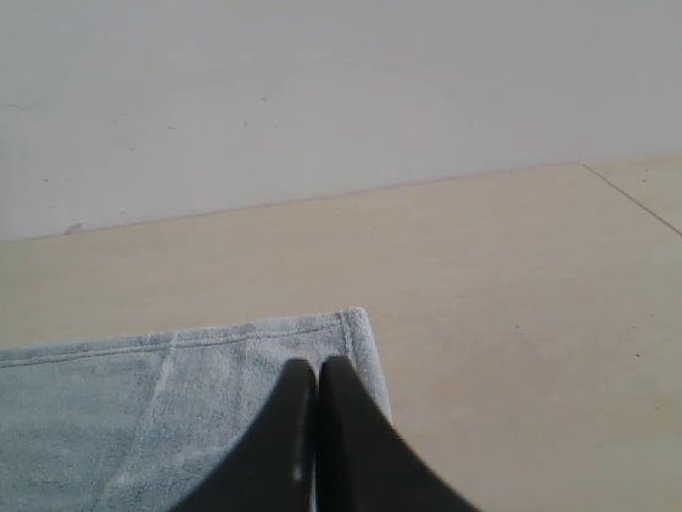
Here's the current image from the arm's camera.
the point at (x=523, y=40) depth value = 62.4 cm
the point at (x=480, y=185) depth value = 68.2 cm
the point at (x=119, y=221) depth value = 67.4 cm
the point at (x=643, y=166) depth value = 68.9 cm
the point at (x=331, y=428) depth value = 9.0 cm
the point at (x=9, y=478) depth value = 35.4 cm
